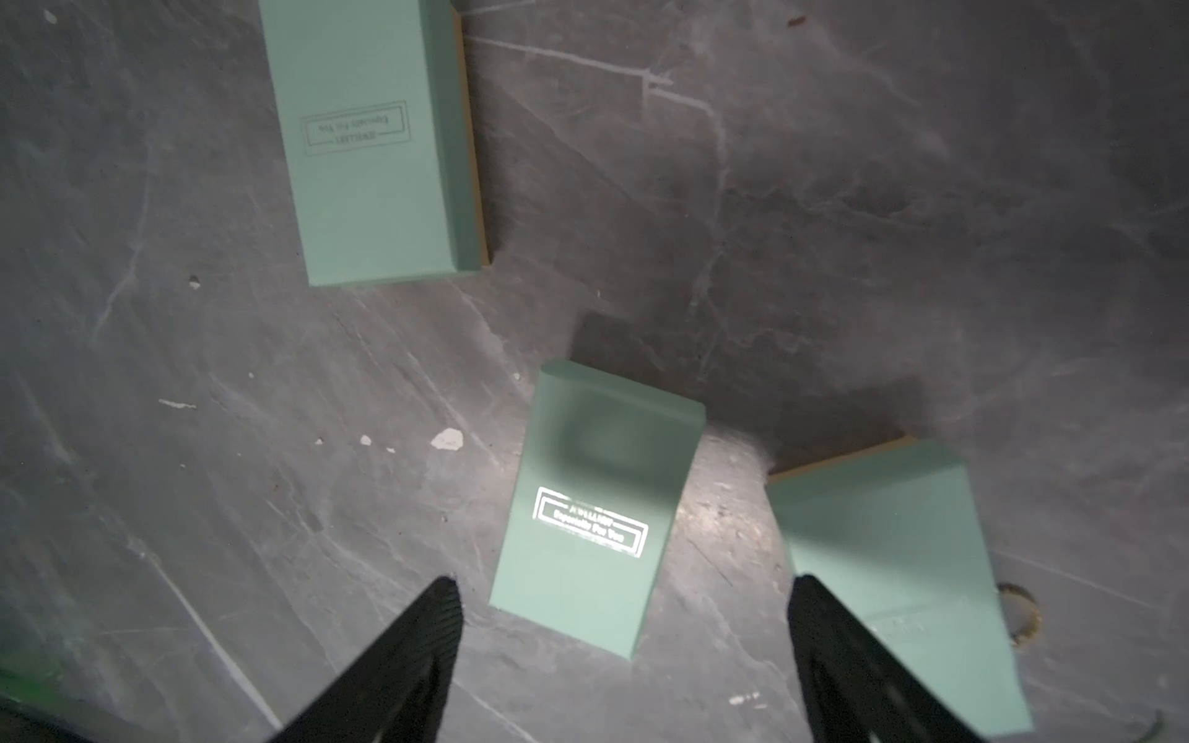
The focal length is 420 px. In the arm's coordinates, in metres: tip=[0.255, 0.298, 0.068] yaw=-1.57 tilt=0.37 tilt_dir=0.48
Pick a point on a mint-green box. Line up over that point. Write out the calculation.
Mint-green box: at (613, 434)
Going straight down, the gripper lands at: (632, 527)
Gap right in the picture ≈ -0.006 m
Gap up in the picture ≈ 0.027 m
Picture right, in the arm's axes = (cos(yaw), sin(yaw)) = (cos(-1.57), sin(-1.57)) = (0.001, -1.000)
Picture up, in the arm's axes = (-sin(yaw), cos(yaw)) = (1.000, 0.001)
Move = gap right * picture right + gap up * picture up = -0.006 * (0.001, -1.000) + 0.027 * (1.000, 0.001) = (0.027, 0.006) m
Goal = tip + move = (0.255, 0.298) + (0.027, 0.006) = (0.282, 0.304) m
Distance to move = sqrt(0.027^2 + 0.006^2) = 0.028 m
Lined up to begin with (within 0.02 m)? 0.028 >= 0.02, so no
